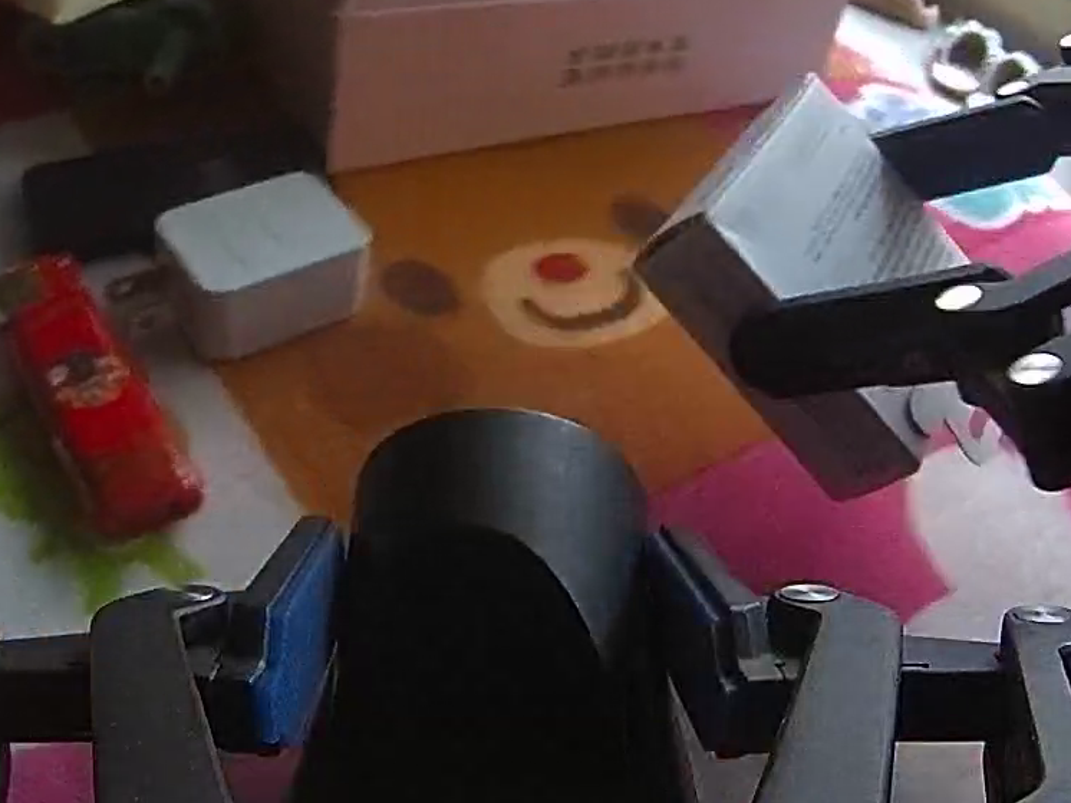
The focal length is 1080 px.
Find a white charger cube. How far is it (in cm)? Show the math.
Location: (267, 262)
Endpoints: (177, 292), (368, 231)
Apparent size = √((368 - 177)² + (292 - 231)²) = 201 px
Actual size ≈ 4.6 cm
Distance = focal length · actual size / apparent size = 1080 · 4.6 / 201 = 24.7 cm
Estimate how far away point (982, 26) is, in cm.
200.2
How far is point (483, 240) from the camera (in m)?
0.291
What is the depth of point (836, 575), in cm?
21.6
